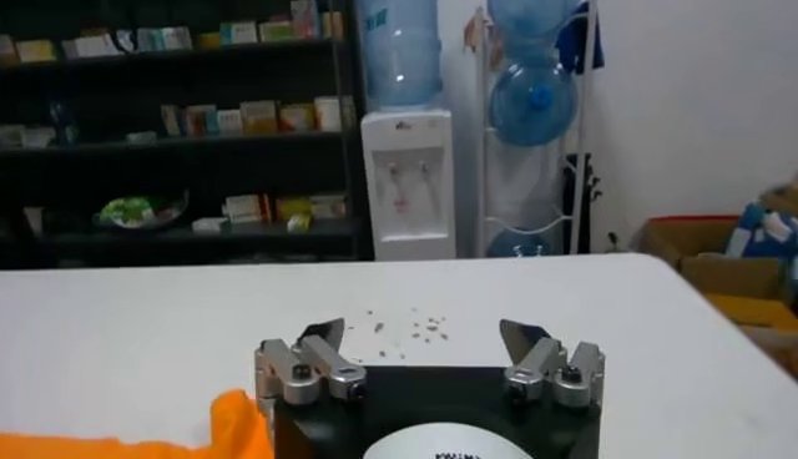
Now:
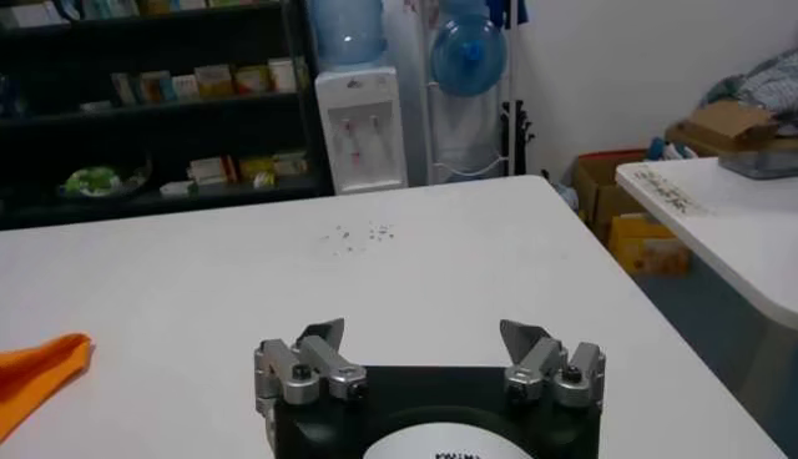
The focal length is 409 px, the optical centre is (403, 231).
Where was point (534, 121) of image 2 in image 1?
[602, 177]
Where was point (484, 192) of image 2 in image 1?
[576, 277]
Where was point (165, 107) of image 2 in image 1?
[206, 141]
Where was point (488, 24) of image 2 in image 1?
[557, 67]
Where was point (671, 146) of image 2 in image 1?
[774, 215]
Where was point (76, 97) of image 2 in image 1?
[124, 127]
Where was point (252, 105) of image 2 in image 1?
[295, 143]
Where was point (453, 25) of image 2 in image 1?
[516, 69]
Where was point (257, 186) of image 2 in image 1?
[291, 228]
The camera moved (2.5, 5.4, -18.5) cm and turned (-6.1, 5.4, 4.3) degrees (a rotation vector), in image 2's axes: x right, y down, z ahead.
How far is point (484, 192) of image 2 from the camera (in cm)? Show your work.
Match in image 1: (576, 277)
Lens distortion: small
Without the rotation = (576, 277) rotated by (6.1, -5.4, -4.3) degrees = (533, 221)
Parallax in x = 533 − 484 = 49 px
Pixels from centre = 533 − 403 = 130 px
Depth = (focal length × move right − pixels from centre × move ahead) / parallax = (409 × 2.5 − 130 × (-18.5)) / 49 = (1022.5 − (-2405)) / 49 = 3427.5 / 49 = 69.9 cm
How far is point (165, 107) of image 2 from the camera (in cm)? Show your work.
Match in image 1: (206, 141)
Lens distortion: small
Without the rotation = (206, 141) rotated by (6.1, -5.4, -4.3) degrees = (141, 106)
Parallax in x = 141 − 165 = -24 px
Pixels from centre = 141 − 403 = -262 px
Depth = (focal length × move right − pixels from centre × move ahead) / parallax = (409 × 2.5 − (-262) × (-18.5)) / (-24) = (1022.5 − 4847) / (-24) = -3824.5 / (-24) = 159.4 cm
